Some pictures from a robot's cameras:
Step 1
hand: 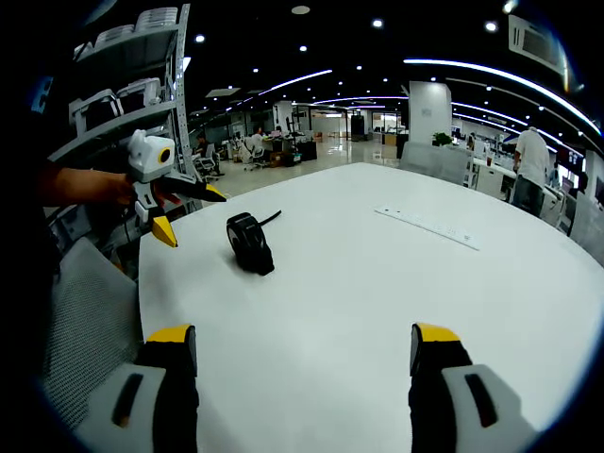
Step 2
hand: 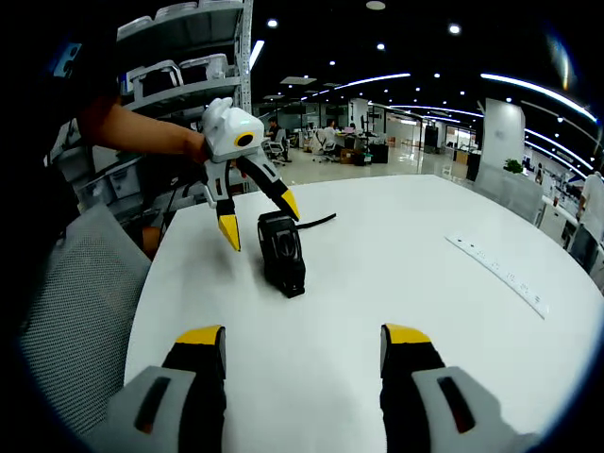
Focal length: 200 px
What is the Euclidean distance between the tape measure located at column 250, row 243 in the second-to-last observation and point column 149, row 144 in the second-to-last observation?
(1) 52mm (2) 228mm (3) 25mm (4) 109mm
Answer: 2
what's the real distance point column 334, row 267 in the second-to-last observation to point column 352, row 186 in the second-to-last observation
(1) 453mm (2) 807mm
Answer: 1
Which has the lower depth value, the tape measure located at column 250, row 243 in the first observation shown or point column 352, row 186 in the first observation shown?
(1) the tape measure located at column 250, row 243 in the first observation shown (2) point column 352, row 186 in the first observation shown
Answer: 1
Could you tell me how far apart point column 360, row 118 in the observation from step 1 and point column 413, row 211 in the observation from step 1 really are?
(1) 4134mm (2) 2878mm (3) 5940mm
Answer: 3
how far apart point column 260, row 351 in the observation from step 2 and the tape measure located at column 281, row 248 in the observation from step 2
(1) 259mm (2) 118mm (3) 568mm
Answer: 2
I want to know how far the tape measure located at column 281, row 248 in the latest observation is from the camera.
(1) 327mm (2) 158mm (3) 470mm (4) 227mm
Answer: 4
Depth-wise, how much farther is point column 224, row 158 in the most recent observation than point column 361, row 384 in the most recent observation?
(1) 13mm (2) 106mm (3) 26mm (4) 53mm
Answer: 2
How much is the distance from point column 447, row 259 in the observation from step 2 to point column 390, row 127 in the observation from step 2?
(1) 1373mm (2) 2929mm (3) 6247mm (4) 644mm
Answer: 3
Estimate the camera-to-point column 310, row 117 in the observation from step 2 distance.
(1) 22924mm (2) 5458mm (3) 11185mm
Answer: 2
